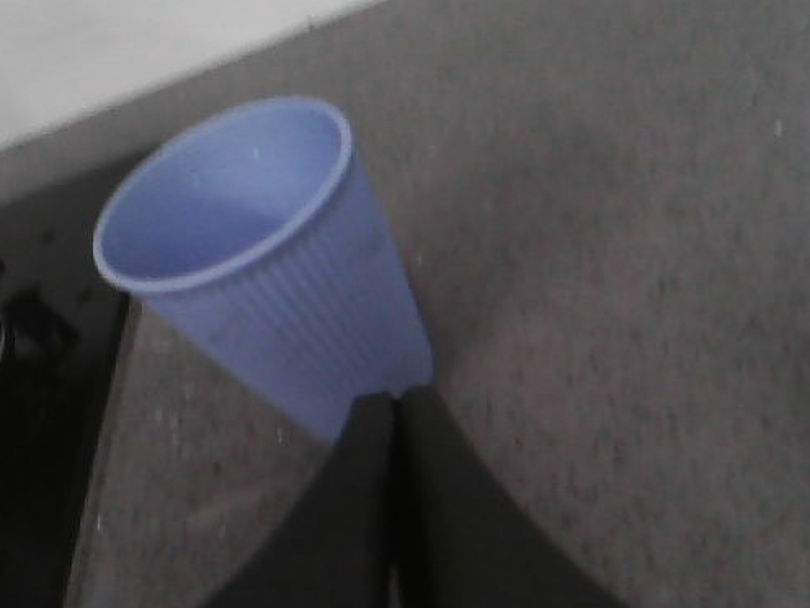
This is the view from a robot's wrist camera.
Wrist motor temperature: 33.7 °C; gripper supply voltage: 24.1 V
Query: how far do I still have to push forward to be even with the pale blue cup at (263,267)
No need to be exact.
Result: approximately 3 in
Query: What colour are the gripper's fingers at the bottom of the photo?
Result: Dark grey or black
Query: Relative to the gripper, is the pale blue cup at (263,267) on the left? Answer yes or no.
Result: yes
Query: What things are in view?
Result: A cup, a speckled countertop, dark gripper fingers
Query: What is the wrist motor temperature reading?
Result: The wrist motor temperature is 33.7 °C.
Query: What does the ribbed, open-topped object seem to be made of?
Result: Plastic
